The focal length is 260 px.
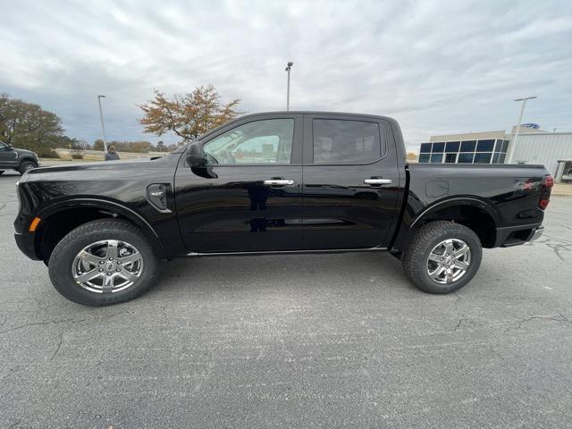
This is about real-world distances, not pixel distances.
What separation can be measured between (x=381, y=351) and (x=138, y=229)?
2.44 m

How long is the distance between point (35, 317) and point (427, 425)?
10.5 ft

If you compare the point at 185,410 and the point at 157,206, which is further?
the point at 157,206

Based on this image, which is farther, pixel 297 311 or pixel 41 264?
pixel 41 264

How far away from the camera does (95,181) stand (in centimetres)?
238

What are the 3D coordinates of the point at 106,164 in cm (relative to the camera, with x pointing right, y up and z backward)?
(-172, 48, -252)

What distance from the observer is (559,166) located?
23.5 meters

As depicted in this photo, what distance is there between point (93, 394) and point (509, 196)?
406 cm

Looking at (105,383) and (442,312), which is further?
(442,312)

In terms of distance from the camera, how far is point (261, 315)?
2.50 metres

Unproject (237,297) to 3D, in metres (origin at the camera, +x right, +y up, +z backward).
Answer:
(-0.52, -0.88, -2.80)

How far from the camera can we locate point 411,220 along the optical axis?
2785 mm

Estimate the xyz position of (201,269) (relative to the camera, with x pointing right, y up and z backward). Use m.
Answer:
(-1.10, -0.71, -3.42)

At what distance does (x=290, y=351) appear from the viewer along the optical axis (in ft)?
6.76

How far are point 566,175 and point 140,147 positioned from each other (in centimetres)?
5610

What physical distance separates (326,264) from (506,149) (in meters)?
34.9

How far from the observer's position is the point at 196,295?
2811mm

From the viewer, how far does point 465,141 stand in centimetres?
3125

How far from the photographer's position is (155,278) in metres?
2.69

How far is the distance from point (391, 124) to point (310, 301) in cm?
213

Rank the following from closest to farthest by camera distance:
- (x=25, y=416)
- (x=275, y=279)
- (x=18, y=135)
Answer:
(x=25, y=416), (x=275, y=279), (x=18, y=135)

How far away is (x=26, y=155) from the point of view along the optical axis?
41.7ft

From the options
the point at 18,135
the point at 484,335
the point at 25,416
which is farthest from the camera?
the point at 18,135
